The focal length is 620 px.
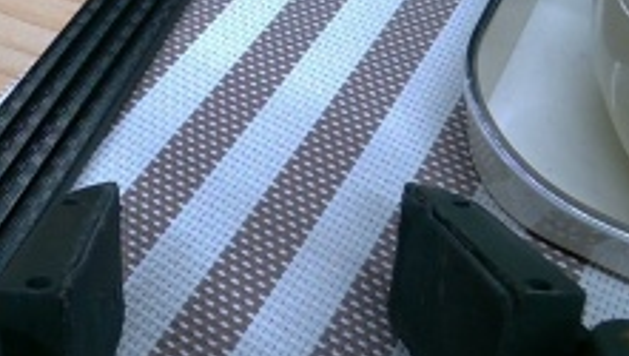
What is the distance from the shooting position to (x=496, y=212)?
0.410 ft

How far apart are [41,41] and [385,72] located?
3.05 inches

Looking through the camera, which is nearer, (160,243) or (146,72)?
(160,243)

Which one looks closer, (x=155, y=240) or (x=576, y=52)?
(x=155, y=240)

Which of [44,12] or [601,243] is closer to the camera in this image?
[601,243]

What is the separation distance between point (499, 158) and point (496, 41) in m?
0.033

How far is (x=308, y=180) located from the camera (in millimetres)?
123

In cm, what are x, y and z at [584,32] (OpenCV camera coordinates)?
(6.0, -3.2, 15.3)

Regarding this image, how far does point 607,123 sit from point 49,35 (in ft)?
0.397

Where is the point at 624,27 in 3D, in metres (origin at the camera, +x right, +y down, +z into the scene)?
(0.046, -0.023, 0.105)

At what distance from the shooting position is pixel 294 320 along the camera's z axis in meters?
0.107

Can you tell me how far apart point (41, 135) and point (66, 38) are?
0.026 meters

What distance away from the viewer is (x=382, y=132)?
13.2 cm

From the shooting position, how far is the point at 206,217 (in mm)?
115

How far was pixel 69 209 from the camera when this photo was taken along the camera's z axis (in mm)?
81

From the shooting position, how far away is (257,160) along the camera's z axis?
124 millimetres

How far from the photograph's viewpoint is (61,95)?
12.2 cm

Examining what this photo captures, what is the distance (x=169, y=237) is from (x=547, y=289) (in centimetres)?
6.6

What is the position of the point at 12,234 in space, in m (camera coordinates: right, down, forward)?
(-0.055, 0.010, 0.105)

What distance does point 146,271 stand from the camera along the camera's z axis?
10.7 cm
